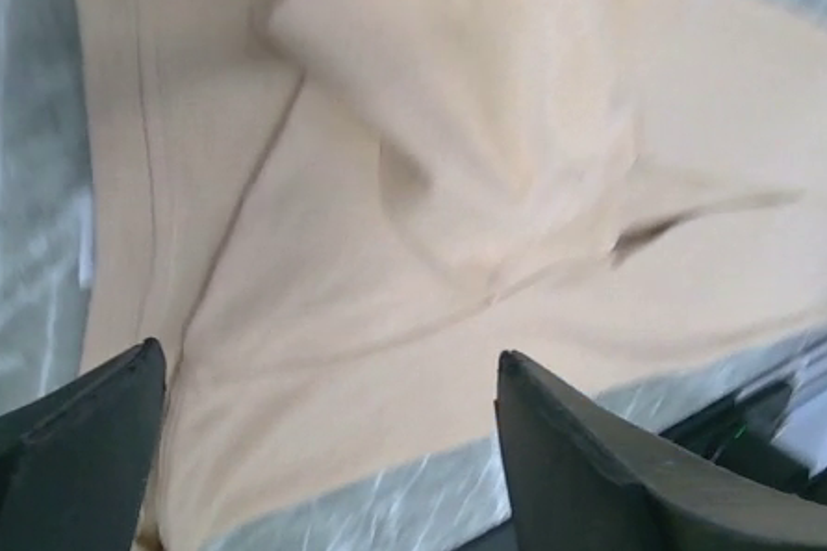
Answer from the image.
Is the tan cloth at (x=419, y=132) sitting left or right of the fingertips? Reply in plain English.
Going by the photo, right.
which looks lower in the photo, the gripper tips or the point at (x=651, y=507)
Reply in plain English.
The point at (x=651, y=507) is lower in the photo.
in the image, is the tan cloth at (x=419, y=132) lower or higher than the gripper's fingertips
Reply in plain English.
The tan cloth at (x=419, y=132) is higher in the image.
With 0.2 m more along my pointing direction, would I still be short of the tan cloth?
No
